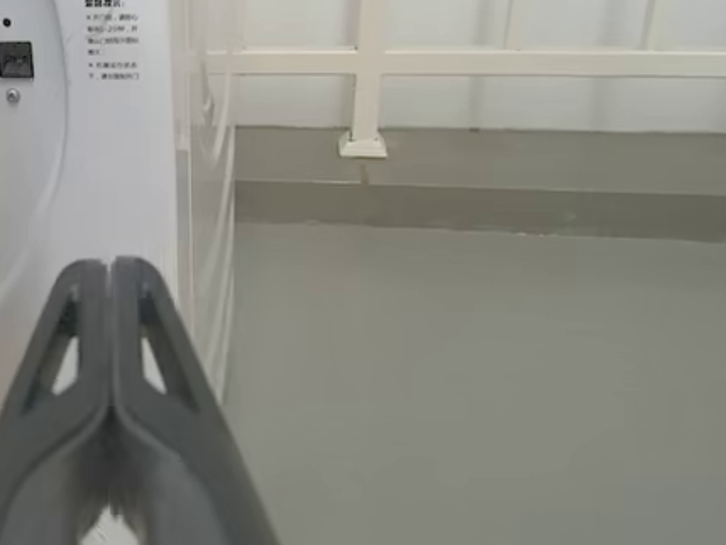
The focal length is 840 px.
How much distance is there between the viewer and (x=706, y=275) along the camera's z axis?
51.59 inches

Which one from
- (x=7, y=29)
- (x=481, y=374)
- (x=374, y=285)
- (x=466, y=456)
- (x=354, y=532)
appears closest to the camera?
(x=7, y=29)

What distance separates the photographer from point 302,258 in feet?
4.142

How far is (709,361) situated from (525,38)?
62.7cm

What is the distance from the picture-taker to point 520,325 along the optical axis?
1153mm

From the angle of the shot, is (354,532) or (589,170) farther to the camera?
(589,170)

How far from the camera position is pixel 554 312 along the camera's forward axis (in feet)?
3.908

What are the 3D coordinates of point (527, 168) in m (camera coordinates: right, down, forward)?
(0.240, -0.165, 1.438)

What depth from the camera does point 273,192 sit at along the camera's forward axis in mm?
1347

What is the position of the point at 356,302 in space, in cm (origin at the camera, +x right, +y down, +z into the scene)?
(-1.4, 3.9, 116.8)

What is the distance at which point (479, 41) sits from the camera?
1496 millimetres

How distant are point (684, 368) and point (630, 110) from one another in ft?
2.094

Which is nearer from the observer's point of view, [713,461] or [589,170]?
[713,461]

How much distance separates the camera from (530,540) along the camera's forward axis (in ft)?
2.723

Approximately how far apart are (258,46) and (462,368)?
0.686 m

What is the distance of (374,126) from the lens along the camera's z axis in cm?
143.3

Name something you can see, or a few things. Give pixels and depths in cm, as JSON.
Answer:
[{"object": "white railing", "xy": [694, 63], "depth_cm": 143.7}]

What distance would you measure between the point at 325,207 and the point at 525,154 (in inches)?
13.57
